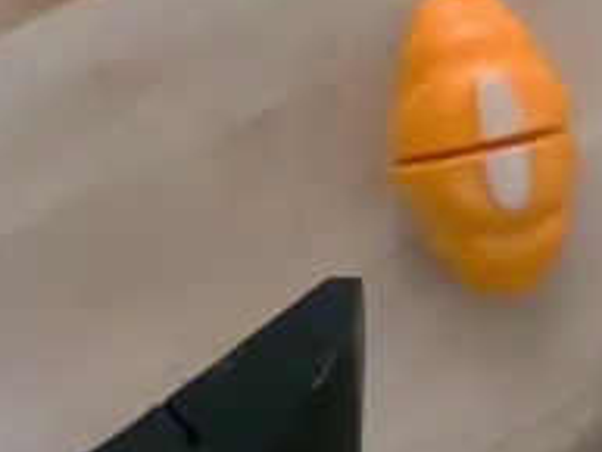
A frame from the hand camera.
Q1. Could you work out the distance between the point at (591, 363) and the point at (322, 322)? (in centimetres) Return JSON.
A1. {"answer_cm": 17.6}

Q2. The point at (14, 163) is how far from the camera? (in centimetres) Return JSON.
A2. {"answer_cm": 25.1}

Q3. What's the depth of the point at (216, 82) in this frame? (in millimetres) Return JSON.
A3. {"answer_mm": 249}

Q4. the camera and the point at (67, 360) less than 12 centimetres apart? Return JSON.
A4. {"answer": false}

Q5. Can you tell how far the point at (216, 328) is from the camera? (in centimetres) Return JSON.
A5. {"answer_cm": 25.3}

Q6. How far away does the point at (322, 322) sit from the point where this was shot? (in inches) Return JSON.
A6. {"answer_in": 3.7}

